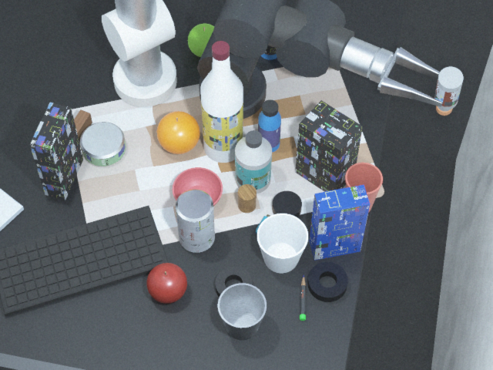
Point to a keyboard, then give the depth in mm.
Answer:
(78, 260), 1891 mm

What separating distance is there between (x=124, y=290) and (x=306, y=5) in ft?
2.011

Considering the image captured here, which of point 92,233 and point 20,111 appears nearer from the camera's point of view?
point 92,233

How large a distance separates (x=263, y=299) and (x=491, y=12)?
177.9 cm

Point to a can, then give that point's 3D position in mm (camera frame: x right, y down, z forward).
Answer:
(102,143), at (-273, -78, 2001)

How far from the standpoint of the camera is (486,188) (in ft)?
7.089

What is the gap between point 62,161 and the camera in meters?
1.905

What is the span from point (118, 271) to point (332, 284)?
384 millimetres

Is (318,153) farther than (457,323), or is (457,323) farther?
(457,323)

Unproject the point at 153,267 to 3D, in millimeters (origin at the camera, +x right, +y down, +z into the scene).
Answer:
(-166, 147, 1888)

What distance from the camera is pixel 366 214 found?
5.922 ft

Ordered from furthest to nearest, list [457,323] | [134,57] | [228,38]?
[457,323]
[134,57]
[228,38]

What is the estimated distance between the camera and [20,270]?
1883mm

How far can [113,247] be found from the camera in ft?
6.249

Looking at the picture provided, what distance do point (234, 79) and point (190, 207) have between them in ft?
0.785

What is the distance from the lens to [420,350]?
2657mm

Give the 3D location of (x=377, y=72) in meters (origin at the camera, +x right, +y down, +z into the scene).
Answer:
(0.234, -0.201, 1.886)

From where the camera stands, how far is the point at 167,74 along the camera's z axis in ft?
6.848

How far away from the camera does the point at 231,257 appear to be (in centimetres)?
191.6
